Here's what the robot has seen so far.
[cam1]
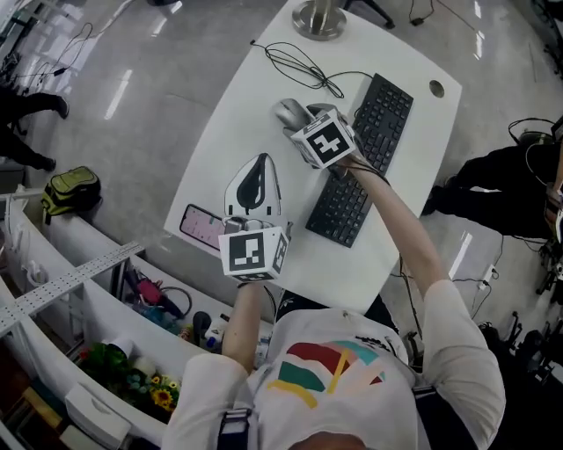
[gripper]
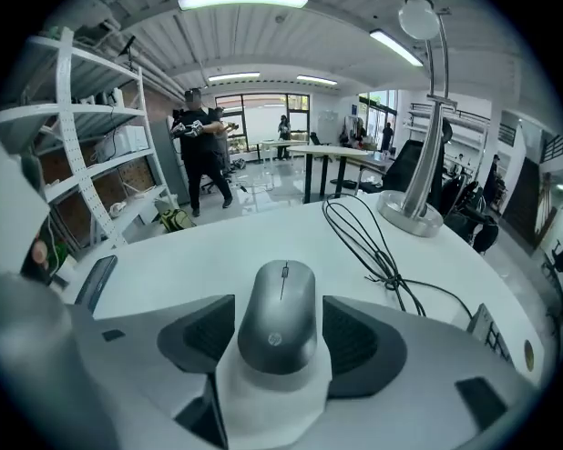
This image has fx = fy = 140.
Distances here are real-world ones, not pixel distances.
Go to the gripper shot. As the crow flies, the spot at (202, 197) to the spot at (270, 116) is 142.3 inches.
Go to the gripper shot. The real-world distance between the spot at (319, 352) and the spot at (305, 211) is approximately 8.8 inches.
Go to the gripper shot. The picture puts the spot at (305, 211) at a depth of 10.6 inches.
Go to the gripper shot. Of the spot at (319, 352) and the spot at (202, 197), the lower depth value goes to the spot at (319, 352).
